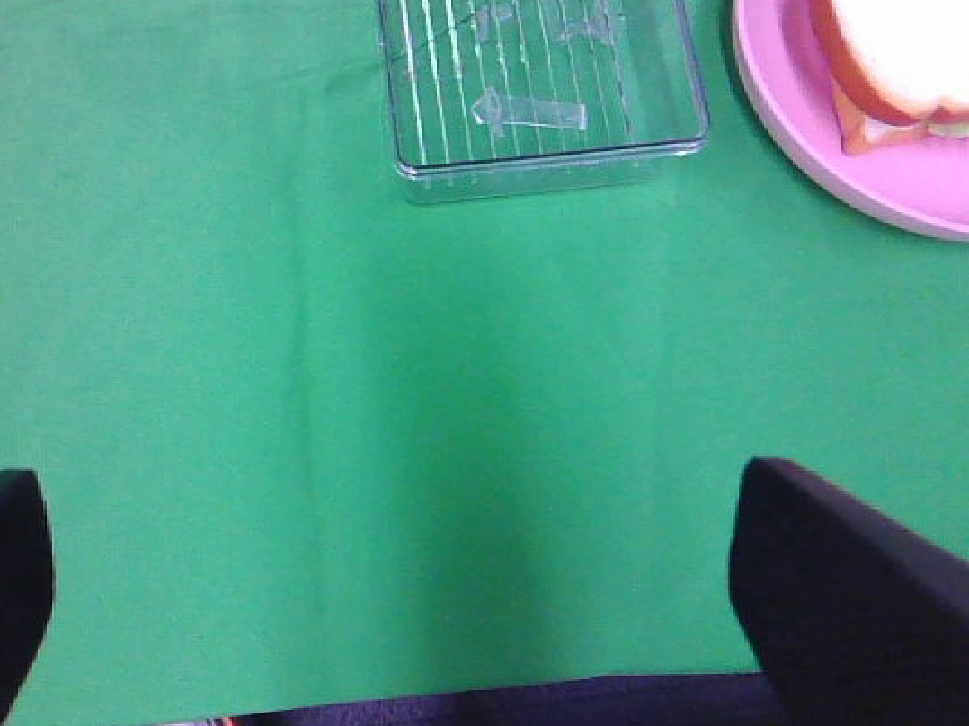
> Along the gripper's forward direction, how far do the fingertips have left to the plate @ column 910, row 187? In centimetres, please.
29.1 centimetres more.
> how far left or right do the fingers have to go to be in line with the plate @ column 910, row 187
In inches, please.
About 9.4 inches right, I think.
